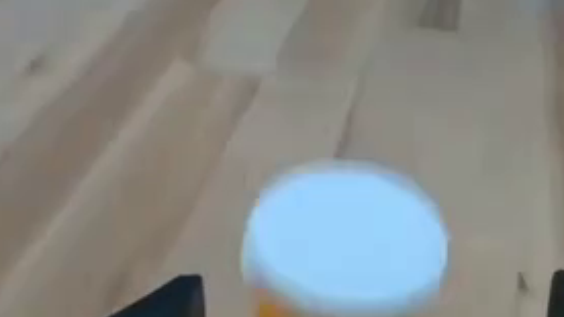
What is the distance between the camera and the surface at x=92, y=76?
A. 5.7 in
B. 12.2 in
Answer: B.
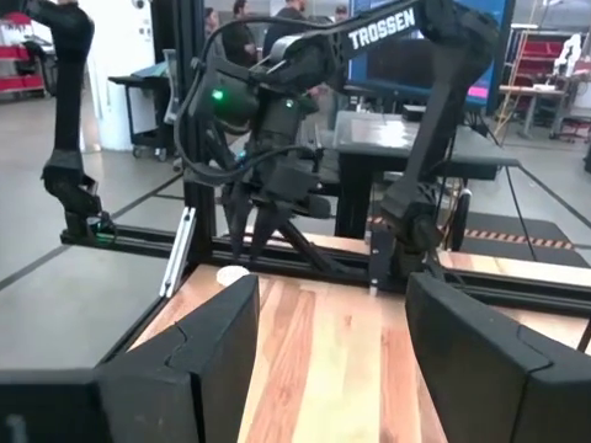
What is the distance between the camera and the surface at x=550, y=73?
A. 358.6 in
B. 186.1 in
Answer: B.
